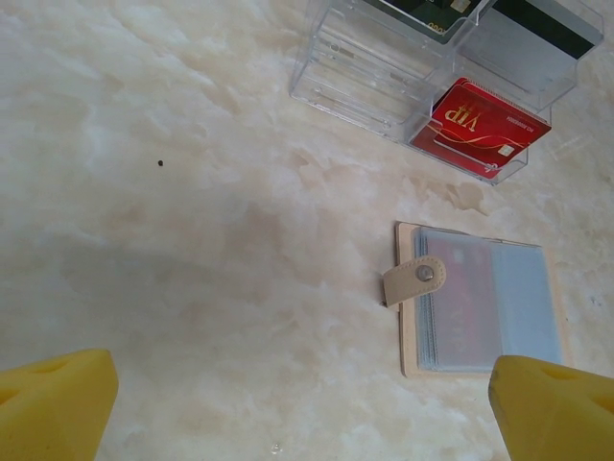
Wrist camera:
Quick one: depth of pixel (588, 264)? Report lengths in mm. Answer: 346
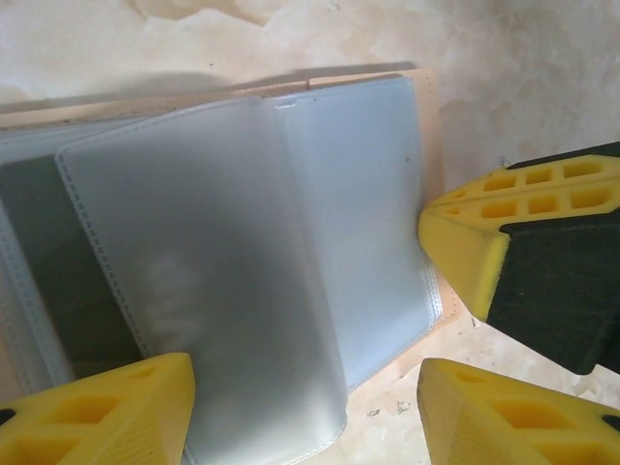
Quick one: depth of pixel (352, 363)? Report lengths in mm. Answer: 127
